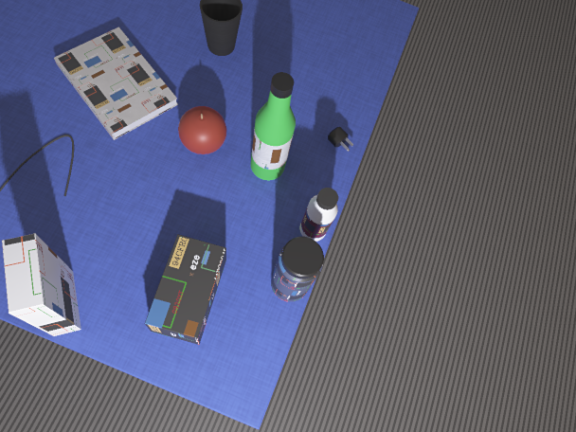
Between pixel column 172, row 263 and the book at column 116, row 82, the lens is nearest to pixel column 172, row 263.
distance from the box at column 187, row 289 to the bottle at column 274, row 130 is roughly 10.2 in
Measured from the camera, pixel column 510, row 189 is 79.2 in away.
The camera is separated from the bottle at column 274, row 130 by 28.2 in.
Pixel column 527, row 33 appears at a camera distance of 92.8 in.
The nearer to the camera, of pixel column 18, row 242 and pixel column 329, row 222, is pixel column 18, row 242.
